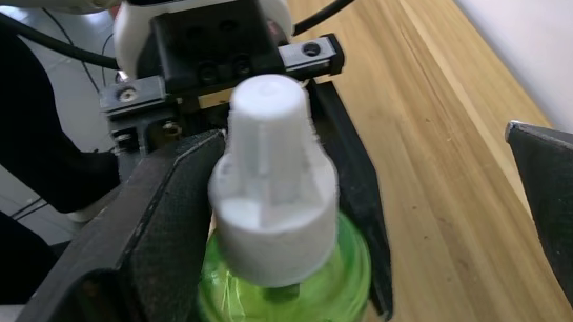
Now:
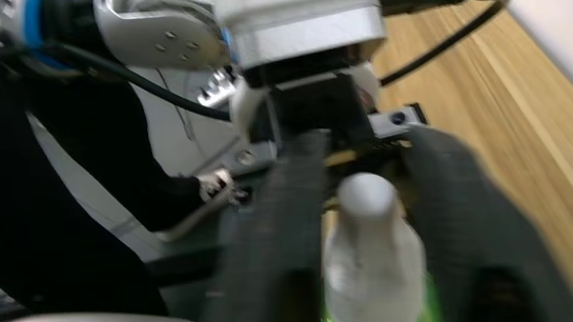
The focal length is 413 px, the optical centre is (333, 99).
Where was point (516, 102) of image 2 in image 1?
[441, 69]
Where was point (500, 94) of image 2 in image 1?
[426, 60]
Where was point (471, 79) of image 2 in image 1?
[397, 45]
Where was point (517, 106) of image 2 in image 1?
[441, 73]
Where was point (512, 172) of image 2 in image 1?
[434, 138]
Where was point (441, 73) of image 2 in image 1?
[367, 38]
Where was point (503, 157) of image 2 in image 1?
[425, 123]
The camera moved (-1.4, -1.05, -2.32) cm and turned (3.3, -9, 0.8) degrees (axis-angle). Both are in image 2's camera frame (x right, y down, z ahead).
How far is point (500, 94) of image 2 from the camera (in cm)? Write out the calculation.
In image 1: (426, 60)
Lens distortion: small
Without the rotation = (426, 60) rotated by (-3.3, 9, -0.8) degrees = (496, 81)
Parallax in y = 81 - 94 = -13 px
Pixels from centre = 81 - 99 = -18 px
Depth = (focal length * move down - pixels from centre * move ahead) / parallax = (413 * (-1.05) - (-18) * (-2.32)) / (-13) = (-433.65 - 41.76) / (-13) = -475.41 / (-13) = 36.6 cm
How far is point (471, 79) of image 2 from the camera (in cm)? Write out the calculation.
In image 1: (397, 45)
Lens distortion: small
Without the rotation = (397, 45) rotated by (-3.3, 9, -0.8) degrees = (464, 66)
Parallax in y = 66 - 79 = -13 px
Pixels from centre = 66 - 99 = -33 px
Depth = (focal length * move down - pixels from centre * move ahead) / parallax = (413 * (-1.05) - (-33) * (-2.32)) / (-13) = (-433.65 - 76.56) / (-13) = -510.21 / (-13) = 39.2 cm
